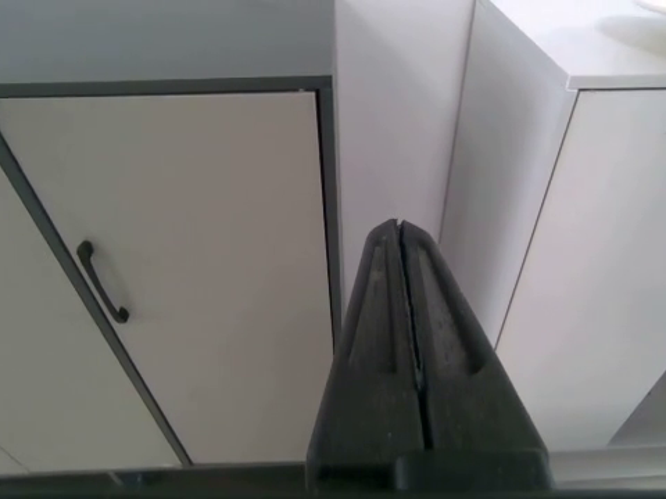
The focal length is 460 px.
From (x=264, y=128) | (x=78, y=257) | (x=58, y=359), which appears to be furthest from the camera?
(x=58, y=359)

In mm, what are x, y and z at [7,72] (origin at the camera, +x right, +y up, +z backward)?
(-214, 116, -316)

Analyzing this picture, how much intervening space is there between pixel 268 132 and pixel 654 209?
0.322 m

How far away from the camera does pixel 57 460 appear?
0.734 m

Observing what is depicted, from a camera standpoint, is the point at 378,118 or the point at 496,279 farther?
the point at 378,118

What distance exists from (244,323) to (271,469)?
39.0cm

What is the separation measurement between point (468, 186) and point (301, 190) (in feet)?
0.957

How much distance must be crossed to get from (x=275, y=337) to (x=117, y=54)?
0.293 m

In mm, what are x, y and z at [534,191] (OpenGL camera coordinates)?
(166, 47, -369)

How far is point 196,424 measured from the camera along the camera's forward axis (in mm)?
633

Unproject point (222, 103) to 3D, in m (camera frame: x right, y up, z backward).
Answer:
(-0.075, 0.099, -0.317)

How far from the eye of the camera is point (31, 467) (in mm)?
756

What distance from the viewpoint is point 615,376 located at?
566 mm

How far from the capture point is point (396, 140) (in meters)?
0.648

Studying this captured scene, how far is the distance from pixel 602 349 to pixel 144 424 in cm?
59.9

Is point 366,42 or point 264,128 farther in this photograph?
point 366,42

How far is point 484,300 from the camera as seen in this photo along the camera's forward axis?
0.521 meters

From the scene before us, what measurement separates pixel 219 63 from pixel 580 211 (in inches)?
11.85

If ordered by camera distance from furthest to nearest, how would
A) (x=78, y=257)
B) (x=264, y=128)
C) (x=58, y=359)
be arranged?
(x=58, y=359)
(x=78, y=257)
(x=264, y=128)

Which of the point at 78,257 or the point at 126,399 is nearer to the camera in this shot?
the point at 78,257

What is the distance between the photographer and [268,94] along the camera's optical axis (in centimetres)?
31.1

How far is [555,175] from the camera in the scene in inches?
13.82

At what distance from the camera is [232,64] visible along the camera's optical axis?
1.007 feet
